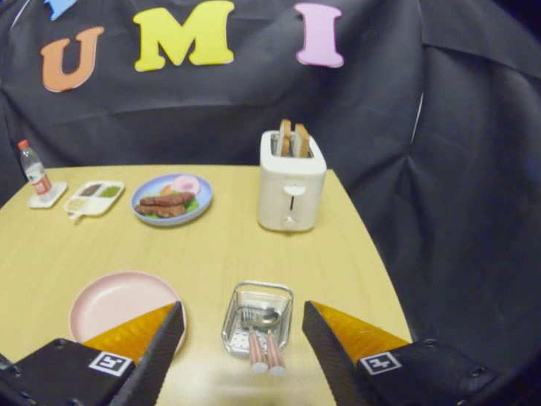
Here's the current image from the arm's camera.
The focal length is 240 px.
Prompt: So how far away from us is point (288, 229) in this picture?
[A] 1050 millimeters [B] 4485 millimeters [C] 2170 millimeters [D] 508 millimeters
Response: [D]

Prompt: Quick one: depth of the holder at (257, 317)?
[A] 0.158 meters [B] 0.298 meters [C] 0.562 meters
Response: [B]

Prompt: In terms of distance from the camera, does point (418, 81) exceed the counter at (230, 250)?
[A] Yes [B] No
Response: [A]

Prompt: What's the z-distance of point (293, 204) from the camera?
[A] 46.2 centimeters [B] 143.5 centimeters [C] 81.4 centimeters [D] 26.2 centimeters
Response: [A]

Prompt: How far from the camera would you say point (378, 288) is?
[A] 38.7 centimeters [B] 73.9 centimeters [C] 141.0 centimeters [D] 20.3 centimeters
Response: [A]

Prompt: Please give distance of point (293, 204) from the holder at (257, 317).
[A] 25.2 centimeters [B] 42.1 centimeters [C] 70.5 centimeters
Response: [A]

